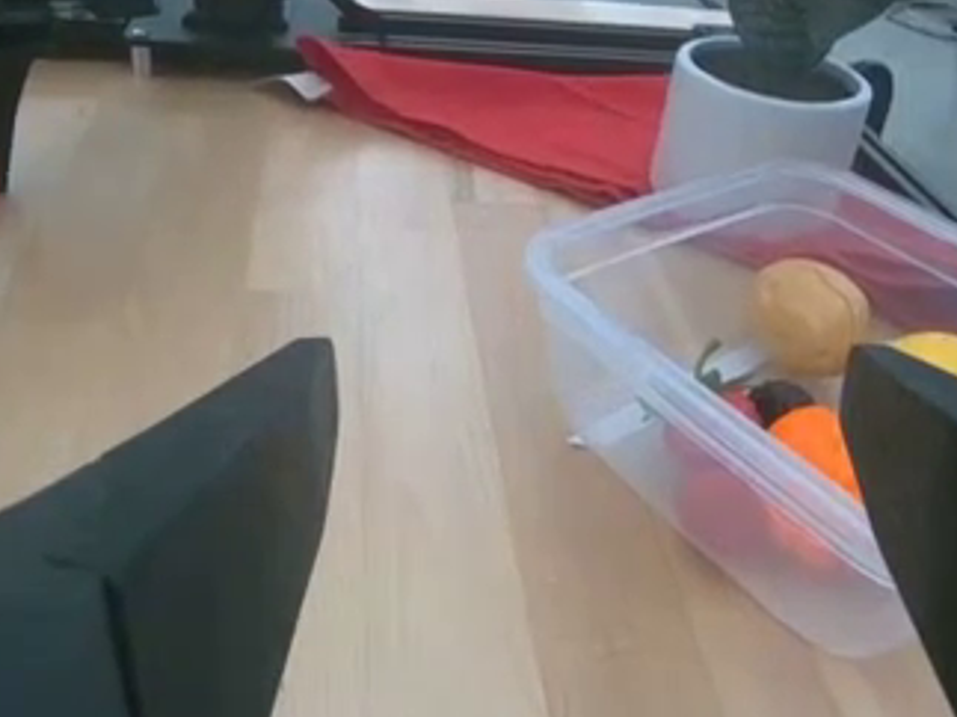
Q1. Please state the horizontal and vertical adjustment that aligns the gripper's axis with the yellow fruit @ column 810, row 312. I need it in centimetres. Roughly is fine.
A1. You'd move 11 cm to the right and 10 cm down.

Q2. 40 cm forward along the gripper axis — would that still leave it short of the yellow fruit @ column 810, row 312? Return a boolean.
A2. False

